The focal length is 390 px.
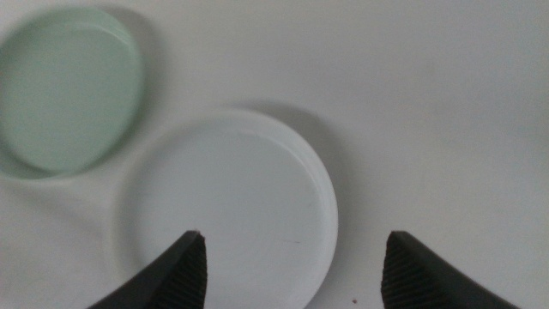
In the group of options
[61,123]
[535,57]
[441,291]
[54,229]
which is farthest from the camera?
[61,123]

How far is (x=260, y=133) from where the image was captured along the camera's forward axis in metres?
0.347

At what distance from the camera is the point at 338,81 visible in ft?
1.156

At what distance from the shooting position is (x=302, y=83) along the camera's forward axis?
35.9cm

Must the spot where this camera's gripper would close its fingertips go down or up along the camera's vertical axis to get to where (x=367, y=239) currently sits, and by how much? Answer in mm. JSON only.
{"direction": "down", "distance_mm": 33}

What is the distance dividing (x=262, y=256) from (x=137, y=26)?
27.7 cm

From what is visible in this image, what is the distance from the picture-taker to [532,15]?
338 mm

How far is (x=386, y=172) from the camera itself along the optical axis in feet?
1.042

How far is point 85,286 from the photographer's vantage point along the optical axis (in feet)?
1.081

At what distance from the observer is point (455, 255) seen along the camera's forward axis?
0.289 m

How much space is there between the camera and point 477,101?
32.3 centimetres

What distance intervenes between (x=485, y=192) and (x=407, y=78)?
11.4 cm

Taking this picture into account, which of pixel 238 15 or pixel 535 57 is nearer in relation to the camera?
pixel 535 57

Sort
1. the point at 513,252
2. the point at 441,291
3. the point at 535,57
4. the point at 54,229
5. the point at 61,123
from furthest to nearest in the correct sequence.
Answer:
the point at 61,123, the point at 54,229, the point at 535,57, the point at 513,252, the point at 441,291

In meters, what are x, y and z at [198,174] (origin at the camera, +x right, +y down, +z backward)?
(-0.062, 0.016, -0.345)

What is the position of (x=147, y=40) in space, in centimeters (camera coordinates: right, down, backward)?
(-12.7, -12.1, -40.7)

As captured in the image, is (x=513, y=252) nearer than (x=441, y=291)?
No

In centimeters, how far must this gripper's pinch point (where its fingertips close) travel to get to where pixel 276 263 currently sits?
19.6

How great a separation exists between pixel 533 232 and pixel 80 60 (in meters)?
0.438

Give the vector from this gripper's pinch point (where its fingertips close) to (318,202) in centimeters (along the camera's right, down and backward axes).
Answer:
(3.3, 0.5, -19.8)

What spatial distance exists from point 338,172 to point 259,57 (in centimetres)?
13.9

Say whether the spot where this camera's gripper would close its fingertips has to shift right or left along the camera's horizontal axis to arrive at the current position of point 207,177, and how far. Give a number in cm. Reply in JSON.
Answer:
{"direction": "left", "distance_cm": 6.2}

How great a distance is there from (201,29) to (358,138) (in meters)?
0.198

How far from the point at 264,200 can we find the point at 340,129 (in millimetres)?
91

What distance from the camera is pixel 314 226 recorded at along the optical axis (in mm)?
311

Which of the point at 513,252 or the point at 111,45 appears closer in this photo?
the point at 513,252

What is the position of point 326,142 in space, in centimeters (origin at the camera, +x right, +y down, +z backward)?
(5.0, -1.3, -33.6)
